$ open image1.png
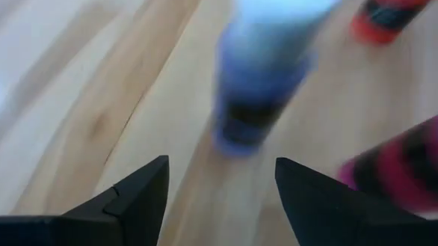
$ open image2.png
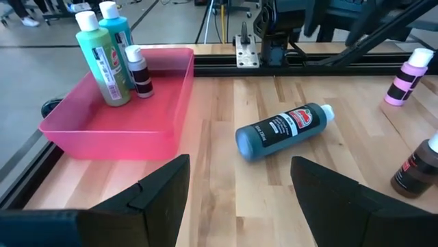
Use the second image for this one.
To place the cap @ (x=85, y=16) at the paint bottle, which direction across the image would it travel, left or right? Right.
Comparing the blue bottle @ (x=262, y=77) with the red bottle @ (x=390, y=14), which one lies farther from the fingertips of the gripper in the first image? The red bottle.
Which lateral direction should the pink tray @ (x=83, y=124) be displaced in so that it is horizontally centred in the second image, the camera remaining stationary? Right.
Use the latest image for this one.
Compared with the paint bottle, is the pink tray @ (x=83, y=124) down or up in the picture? Down.
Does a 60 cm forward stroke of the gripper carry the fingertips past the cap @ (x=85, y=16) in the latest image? Yes.
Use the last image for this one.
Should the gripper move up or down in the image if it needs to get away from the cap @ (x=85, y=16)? Down.
